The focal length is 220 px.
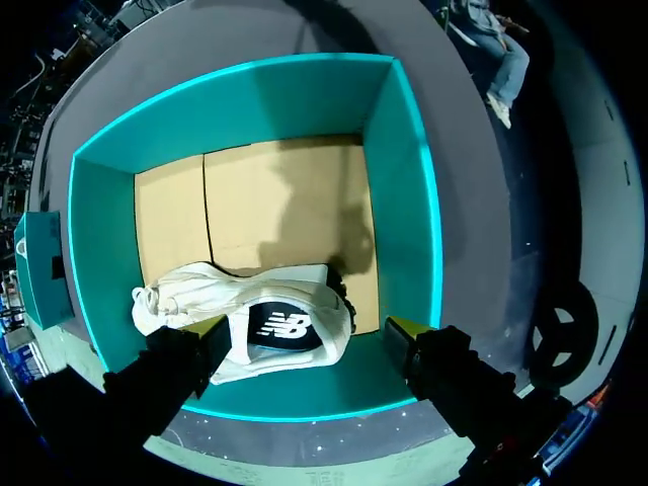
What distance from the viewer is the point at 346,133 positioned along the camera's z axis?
250 mm

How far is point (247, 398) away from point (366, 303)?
7.26 inches

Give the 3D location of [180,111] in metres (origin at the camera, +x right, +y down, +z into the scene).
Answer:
(-0.130, -0.124, 0.145)

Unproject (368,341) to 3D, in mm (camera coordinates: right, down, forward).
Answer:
(65, 127, 249)

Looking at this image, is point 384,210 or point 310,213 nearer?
point 384,210

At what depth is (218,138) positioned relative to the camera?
0.711 feet

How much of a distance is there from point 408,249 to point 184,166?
298 millimetres

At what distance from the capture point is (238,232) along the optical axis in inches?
10.16

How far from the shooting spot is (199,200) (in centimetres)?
25.3

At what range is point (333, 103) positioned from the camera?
18.3cm

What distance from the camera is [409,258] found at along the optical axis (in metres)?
0.17

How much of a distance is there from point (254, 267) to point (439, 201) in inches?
10.60

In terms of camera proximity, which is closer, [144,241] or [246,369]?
[246,369]

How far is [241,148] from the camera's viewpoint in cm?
25.1

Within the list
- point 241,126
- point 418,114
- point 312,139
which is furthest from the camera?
point 312,139

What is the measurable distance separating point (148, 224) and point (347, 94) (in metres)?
0.32

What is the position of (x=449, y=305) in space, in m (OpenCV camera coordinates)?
(0.205, 0.098, 0.278)

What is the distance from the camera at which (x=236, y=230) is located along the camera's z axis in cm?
25.8

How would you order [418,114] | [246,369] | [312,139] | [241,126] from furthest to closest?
[312,139], [241,126], [246,369], [418,114]

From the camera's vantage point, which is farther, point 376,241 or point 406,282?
point 376,241

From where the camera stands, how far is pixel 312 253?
0.861 feet

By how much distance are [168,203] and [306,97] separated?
233 mm

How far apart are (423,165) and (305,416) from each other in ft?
0.72
